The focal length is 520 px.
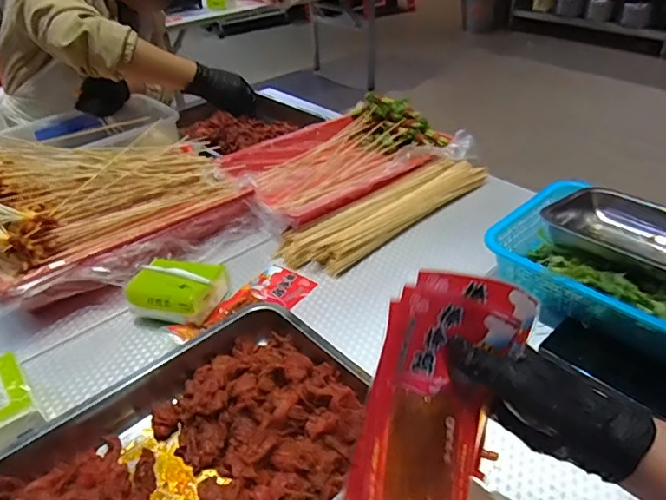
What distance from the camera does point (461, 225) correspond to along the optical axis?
874 mm

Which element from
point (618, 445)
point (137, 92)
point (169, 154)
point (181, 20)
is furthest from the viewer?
point (181, 20)

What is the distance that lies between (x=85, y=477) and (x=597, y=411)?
43.5cm

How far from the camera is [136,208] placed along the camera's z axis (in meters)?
0.825

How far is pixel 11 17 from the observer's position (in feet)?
3.361

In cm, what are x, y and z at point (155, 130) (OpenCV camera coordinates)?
(-35.3, -23.7, 102.8)

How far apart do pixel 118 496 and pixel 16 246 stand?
1.268 feet

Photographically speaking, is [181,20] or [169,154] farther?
[181,20]

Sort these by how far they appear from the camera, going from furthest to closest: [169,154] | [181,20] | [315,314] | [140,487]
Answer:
1. [181,20]
2. [169,154]
3. [315,314]
4. [140,487]

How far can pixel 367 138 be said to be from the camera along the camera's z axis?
1049 mm

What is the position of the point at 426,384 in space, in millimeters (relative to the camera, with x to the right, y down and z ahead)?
(66, 96, 366)

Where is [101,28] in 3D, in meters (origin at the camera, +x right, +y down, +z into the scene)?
(-0.398, -0.382, 0.889)

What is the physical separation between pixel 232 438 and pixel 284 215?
0.361m

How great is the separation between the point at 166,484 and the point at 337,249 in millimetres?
371

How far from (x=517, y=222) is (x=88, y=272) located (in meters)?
0.587

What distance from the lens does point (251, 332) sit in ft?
2.071

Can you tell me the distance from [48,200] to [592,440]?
0.763 metres

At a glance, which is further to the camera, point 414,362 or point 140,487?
point 140,487

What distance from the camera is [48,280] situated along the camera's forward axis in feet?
2.205

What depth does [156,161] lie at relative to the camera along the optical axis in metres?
0.903

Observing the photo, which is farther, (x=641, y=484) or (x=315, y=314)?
(x=315, y=314)

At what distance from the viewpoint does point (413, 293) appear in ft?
1.147

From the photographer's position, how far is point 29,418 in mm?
528
